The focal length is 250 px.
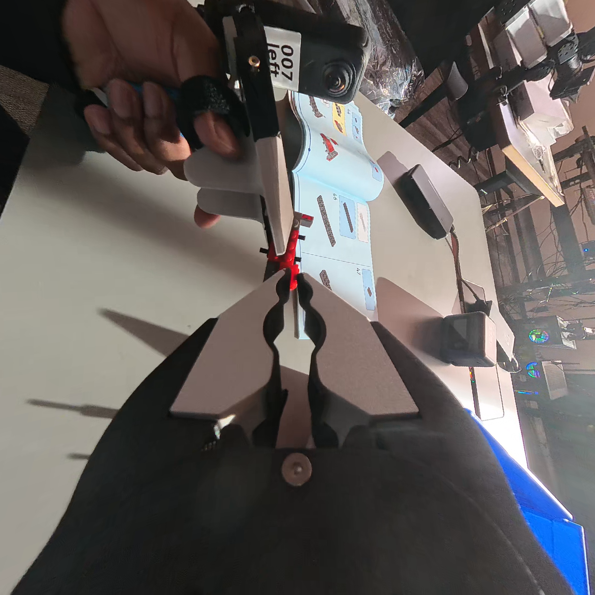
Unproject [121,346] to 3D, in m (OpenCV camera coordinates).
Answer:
(-0.124, 0.035, 0.175)

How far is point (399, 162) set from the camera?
44.7 cm

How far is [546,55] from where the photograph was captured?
2.714ft

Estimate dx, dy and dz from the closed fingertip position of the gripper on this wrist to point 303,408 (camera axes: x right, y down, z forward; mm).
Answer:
(7, 124, 91)

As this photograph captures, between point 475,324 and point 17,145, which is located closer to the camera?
point 17,145

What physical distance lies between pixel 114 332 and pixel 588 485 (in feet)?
10.533

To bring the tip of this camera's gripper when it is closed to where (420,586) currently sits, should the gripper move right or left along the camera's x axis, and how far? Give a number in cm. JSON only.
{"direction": "right", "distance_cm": 2.0}

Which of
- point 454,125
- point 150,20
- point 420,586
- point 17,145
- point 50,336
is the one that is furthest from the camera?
point 454,125

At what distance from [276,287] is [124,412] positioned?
0.237 ft

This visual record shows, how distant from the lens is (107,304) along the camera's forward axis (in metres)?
0.176

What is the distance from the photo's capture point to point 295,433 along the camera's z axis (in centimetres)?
23.5

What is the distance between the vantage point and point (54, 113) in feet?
0.595

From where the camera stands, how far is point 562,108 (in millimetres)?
1138

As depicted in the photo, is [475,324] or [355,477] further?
[475,324]

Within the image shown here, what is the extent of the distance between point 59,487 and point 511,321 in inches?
121.25

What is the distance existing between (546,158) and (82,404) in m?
1.902

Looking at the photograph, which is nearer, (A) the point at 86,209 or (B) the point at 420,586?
(B) the point at 420,586

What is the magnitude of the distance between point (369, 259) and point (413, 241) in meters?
0.129

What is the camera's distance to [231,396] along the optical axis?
2.69 inches

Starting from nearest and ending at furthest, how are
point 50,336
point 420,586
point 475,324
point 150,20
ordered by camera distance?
point 420,586 < point 150,20 < point 50,336 < point 475,324

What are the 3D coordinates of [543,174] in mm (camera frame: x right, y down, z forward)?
(1100, -547, 1115)

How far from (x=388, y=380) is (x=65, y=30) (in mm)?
254

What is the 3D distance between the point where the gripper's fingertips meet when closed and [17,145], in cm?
22.0

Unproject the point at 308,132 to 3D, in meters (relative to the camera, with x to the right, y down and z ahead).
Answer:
(0.012, -0.187, 0.283)

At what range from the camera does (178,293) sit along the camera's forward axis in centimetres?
20.3

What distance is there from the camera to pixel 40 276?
0.524ft

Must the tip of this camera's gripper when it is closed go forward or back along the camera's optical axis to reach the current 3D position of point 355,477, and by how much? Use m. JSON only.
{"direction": "back", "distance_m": 0.103}
